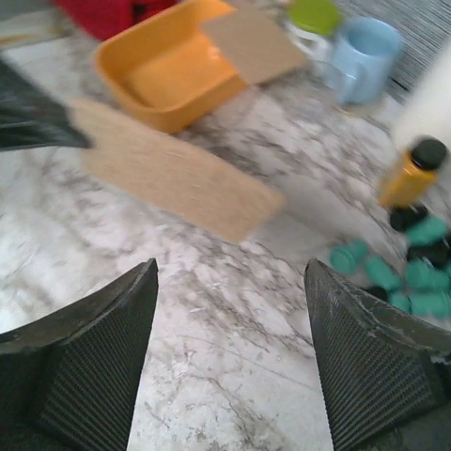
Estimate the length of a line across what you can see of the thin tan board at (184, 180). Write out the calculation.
True span ≈ 13.6 cm
Edges: (86, 134), (267, 219)
Span in pixels = √((267 − 86)² + (219 − 134)²) = 200 px
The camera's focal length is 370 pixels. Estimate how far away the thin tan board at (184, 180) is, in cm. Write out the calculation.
Depth = focal length × true span / span in pixels = 370 × 13.6 / 200 = 25.2 cm
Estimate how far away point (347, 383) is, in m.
0.10
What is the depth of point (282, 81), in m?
0.61
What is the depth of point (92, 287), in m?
0.43
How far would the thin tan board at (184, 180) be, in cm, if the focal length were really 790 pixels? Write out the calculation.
Depth = focal length × true span / span in pixels = 790 × 13.6 / 200 = 53.7 cm
